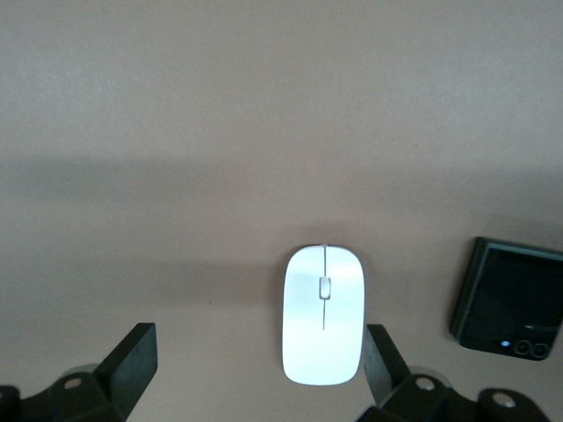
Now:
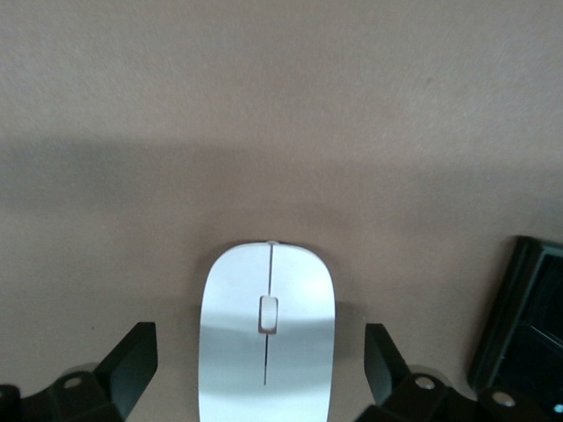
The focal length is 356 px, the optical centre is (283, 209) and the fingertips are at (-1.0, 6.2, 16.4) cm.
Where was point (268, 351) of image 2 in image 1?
[325, 309]
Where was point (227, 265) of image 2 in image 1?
[298, 260]
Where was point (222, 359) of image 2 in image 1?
[298, 313]
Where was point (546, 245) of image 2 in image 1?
[490, 242]
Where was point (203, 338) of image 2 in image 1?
[286, 301]
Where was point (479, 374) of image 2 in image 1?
[455, 324]
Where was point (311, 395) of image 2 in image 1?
[351, 337]
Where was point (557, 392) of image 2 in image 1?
[503, 333]
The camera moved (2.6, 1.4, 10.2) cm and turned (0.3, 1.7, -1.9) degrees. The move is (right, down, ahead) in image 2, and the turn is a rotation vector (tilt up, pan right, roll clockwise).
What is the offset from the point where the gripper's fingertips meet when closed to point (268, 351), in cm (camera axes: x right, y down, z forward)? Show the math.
Match in image 1: (325, 309)
Lens distortion: small
Corrected for the turn = (325, 309) rotated by (-0.3, -1.7, 1.9) degrees = (311, 312)
Shift in x = 311 - 268 = 43 px
Pixels from centre = 311 - 283 = 28 px
Depth = (focal length × move right - pixels from centre × move ahead) / shift = (356 × 2.6 - 28 × 10.2) / 43 = (925.6 - 285.6) / 43 = 640 / 43 = 14.9 cm
Right of the camera = (x - centre x) × depth / focal length = (268 - 283) × 14.9 / 356 = -0.6 cm
Down from the camera = (y - centre y) × depth / focal length = (351 - 209) × 14.9 / 356 = 5.9 cm
Offset = (right, down, depth) - fingertips = (-0.6, 5.9, 14.9) - (-1.0, 6.2, 16.4) = (0.4, -0.3, -1.5) cm
Between the fingers? yes
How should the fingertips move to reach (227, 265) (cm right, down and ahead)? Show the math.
Match in image 1: (298, 260)
Lens distortion: small
Corrected for the turn = (298, 260) rotated by (-0.3, -1.7, 1.9) degrees = (286, 262)
Shift in x = 286 - 227 = 59 px
Pixels from centre = 286 - 283 = 3 px
Depth = (focal length × move right - pixels from centre × move ahead) / shift = (356 × 2.6 - 3 × 10.2) / 59 = (925.6 - 30.6) / 59 = 895 / 59 = 15.2 cm
Right of the camera = (x - centre x) × depth / focal length = (227 - 283) × 15.2 / 356 = -2.4 cm
Down from the camera = (y - centre y) × depth / focal length = (265 - 209) × 15.2 / 356 = 2.4 cm
Offset = (right, down, depth) - fingertips = (-2.4, 2.4, 15.2) - (-1.0, 6.2, 16.4) = (-1.4, -3.8, -1.2) cm
Between the fingers? no
